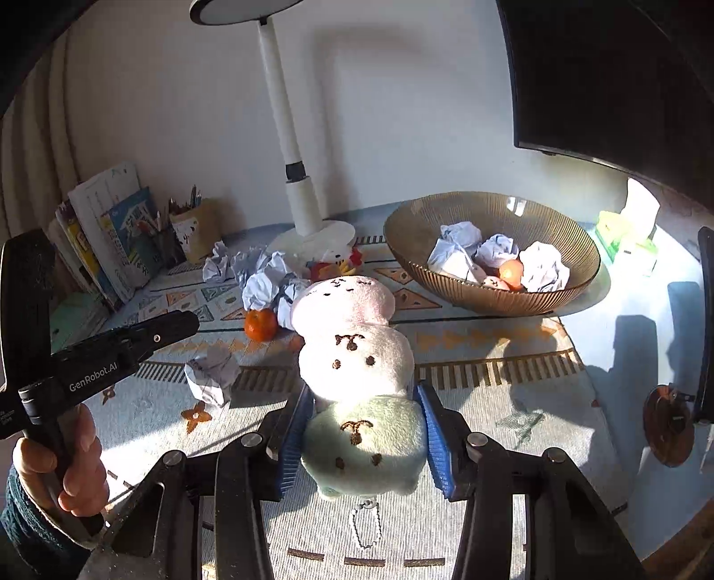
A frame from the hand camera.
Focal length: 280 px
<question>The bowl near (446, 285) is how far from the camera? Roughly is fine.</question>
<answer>approx. 228 millimeters</answer>
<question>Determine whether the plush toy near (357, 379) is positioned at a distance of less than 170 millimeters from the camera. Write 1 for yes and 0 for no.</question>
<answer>1</answer>
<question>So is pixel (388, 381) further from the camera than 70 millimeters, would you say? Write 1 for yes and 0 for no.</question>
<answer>1</answer>
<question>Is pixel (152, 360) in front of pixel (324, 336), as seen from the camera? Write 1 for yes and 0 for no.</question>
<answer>0</answer>
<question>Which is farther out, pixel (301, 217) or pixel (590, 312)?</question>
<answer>pixel (301, 217)</answer>
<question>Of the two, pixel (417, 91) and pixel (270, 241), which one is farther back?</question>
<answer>pixel (270, 241)</answer>
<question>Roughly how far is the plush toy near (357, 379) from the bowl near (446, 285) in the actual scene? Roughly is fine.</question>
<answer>approx. 154 millimeters</answer>
